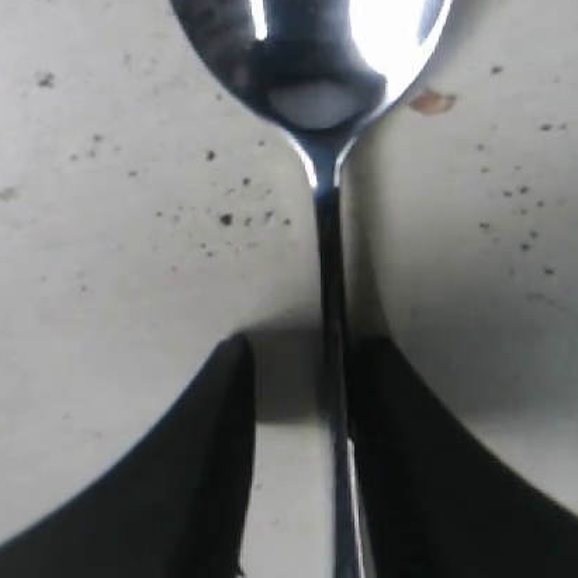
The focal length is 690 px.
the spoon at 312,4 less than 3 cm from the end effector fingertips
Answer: no
